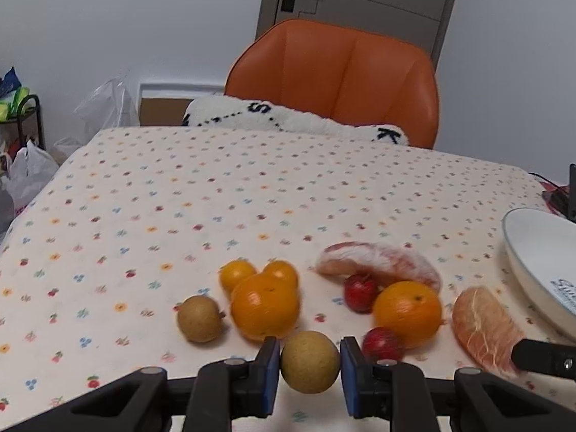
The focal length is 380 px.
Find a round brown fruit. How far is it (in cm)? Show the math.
Location: (309, 361)
Edges: (310, 331), (310, 394)
Size in the image = 394 − 331 = 63 px
Actual size ≈ 2.5 cm
Depth = focal length × actual size ÷ size in the image = 380 × 2.5 ÷ 63 = 15.1 cm
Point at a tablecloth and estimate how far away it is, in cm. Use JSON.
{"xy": [163, 201], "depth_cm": 31.6}
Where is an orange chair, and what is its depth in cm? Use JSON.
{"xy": [336, 79], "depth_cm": 81.1}
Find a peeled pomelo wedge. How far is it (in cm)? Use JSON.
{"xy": [377, 262], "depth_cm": 23.6}
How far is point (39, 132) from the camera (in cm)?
138.5
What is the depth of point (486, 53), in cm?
131.0
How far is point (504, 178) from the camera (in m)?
0.55
